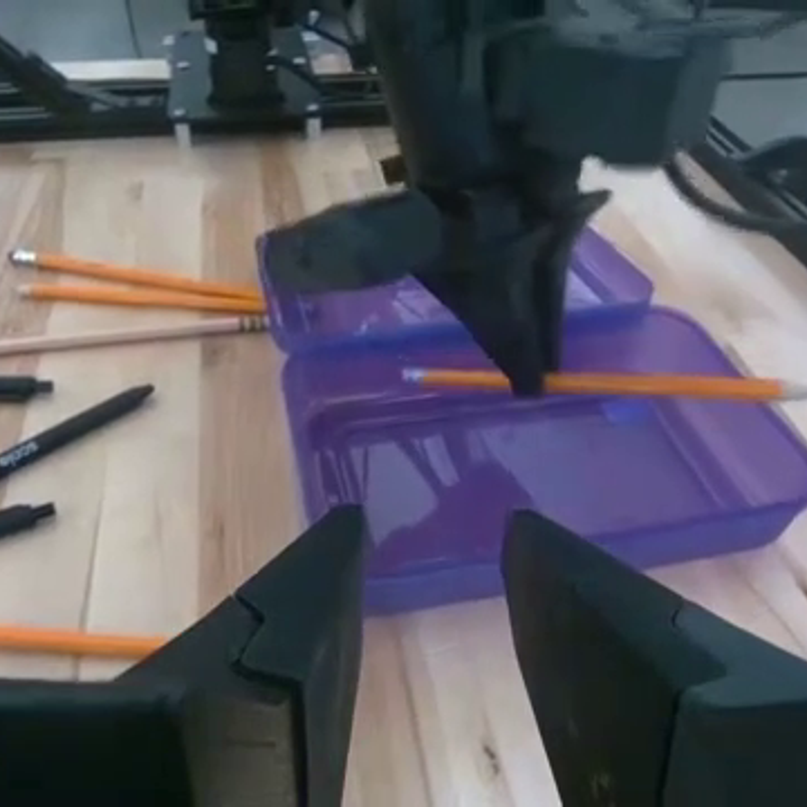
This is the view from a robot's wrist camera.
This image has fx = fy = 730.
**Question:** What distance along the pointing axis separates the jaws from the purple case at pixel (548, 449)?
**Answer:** I'd say 0.235m.

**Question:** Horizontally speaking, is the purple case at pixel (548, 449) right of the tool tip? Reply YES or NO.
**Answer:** YES

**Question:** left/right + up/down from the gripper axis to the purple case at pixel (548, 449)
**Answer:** Shift 0.076m to the right and 0.089m down.

